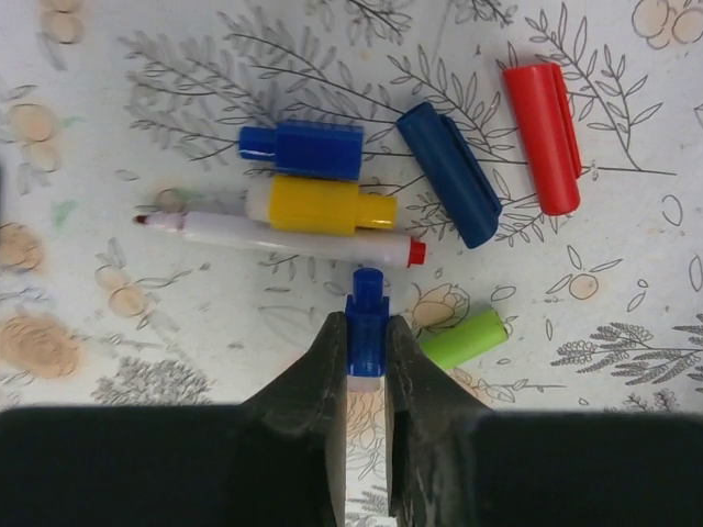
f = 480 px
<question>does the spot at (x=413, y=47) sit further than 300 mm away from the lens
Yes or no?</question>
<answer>no</answer>
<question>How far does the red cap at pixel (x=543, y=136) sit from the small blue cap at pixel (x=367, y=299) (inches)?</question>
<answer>Around 2.5 in, point to point.</answer>
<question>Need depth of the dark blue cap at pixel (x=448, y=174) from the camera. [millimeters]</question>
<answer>Roughly 127 mm.</answer>
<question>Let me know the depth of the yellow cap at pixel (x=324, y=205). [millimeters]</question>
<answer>Around 130 mm.</answer>
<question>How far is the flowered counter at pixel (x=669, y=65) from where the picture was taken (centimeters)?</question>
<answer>Maybe 12.0 cm.</answer>
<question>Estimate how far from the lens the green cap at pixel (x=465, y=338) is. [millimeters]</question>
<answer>Somewhere near 150 mm.</answer>
